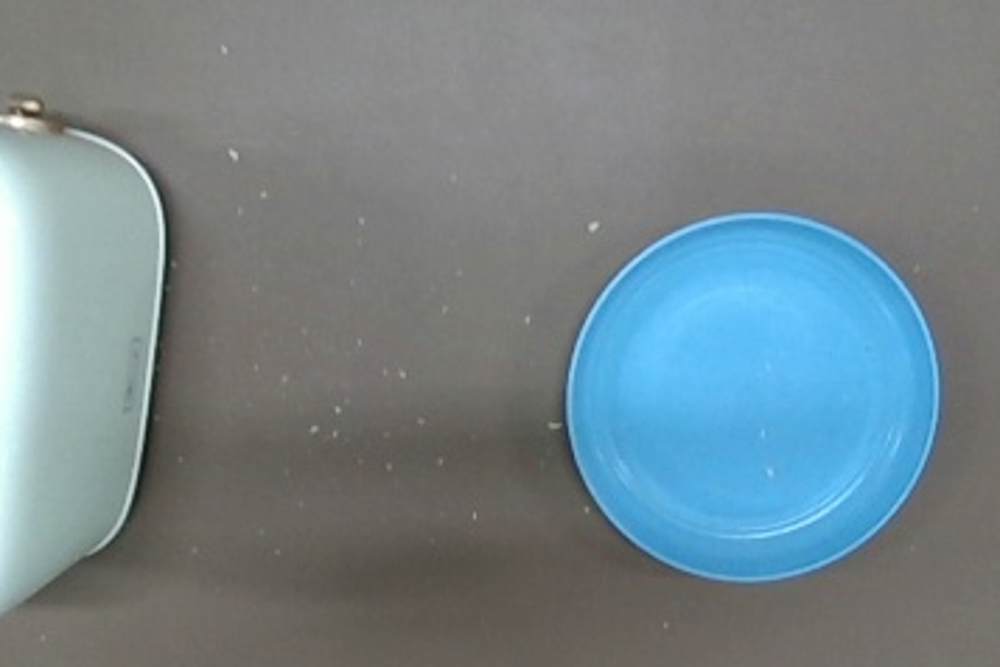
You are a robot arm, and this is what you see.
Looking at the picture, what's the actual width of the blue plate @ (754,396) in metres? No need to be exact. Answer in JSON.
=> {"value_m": 0.20}
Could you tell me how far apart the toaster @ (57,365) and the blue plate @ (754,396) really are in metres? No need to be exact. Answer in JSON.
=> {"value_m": 0.35}
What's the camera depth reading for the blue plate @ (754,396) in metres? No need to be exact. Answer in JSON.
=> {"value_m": 0.59}
